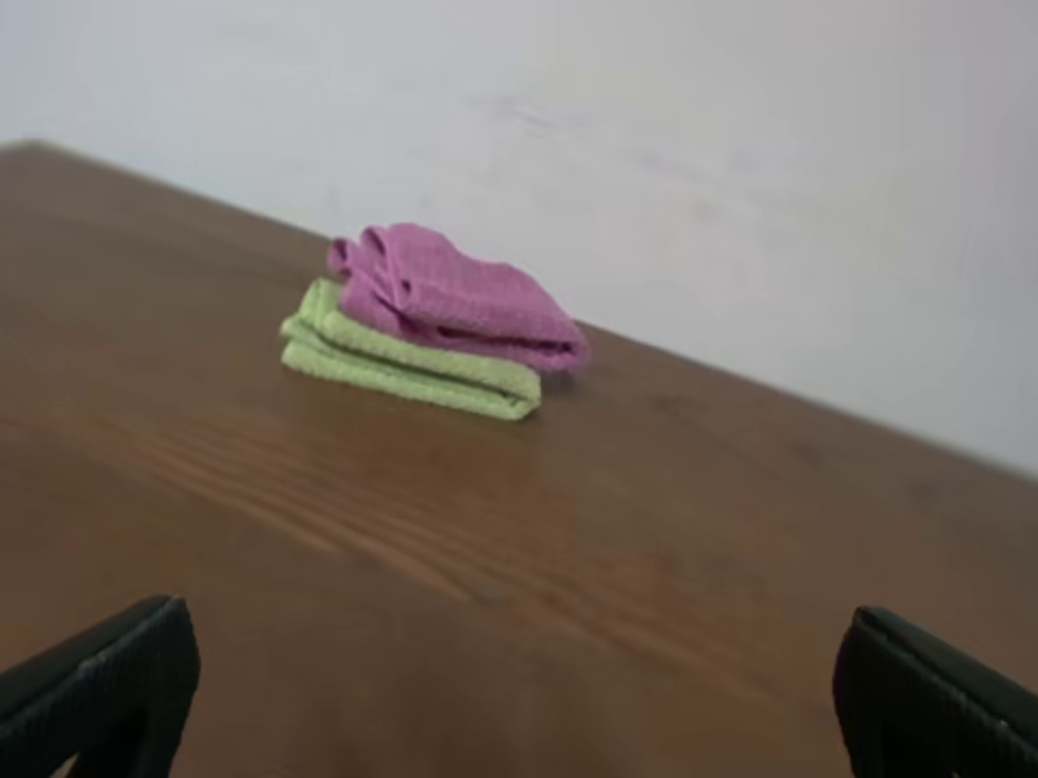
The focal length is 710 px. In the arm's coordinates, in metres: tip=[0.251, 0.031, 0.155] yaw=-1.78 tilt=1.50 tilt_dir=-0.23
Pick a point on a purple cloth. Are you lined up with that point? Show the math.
Purple cloth: pixel (450, 301)
Where the gripper would land if lowered straight down: below the picture
Gap right in the picture ≈ -0.012 m
Gap up in the picture ≈ 0.322 m
Picture right, in the arm's axes = (cos(yaw), sin(yaw)) = (cos(-1.78), sin(-1.78)) = (-0.208, -0.978)
Picture up, in the arm's axes = (-sin(yaw), cos(yaw)) = (0.978, -0.208)
Move = gap right × picture right + gap up × picture up = -0.012 × (-0.208, -0.978) + 0.322 × (0.978, -0.208) = (0.317, -0.055) m
Goal = tip + move = (0.251, 0.031) + (0.317, -0.055) = (0.568, -0.024) m
Length of the move = √(0.317² + (-0.055)²) = 0.322 m
Lined up (within 0.02 m)? 0.322 ≥ 0.02, so no
